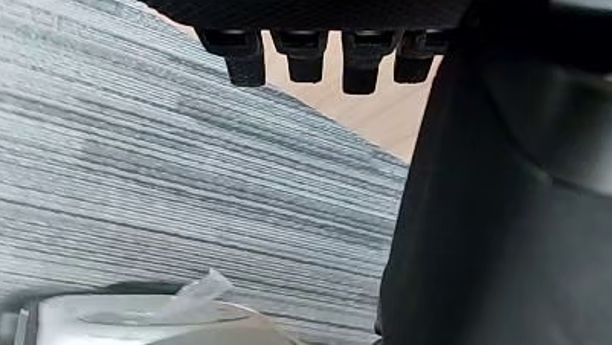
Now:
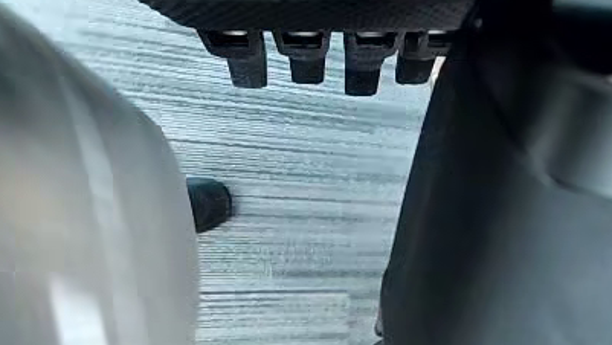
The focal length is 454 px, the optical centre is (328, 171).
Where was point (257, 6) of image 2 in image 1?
on the gripper
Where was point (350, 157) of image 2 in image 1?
[354, 276]
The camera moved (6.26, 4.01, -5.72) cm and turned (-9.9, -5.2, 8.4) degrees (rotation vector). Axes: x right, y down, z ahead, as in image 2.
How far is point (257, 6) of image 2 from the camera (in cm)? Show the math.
Same point in image 1: it moves with the camera, so can't triangulate
Depth by eye ≈ 6.6 cm
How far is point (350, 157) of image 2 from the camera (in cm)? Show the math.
Same point in image 1: (354, 276)
Lens distortion: small
Corrected for the turn = (354, 276) rotated by (9.9, 5.2, -8.4) degrees = (404, 189)
Shift in x = 404 − 350 = 54 px
Pixels from centre = 404 − 328 = 76 px
Depth = (focal length × move right − pixels from centre × move ahead) / shift = (454 × 6.26 − 76 × (-5.72)) / 54 = (2842.04 − (-434.72)) / 54 = 3276.76 / 54 = 60.7 cm
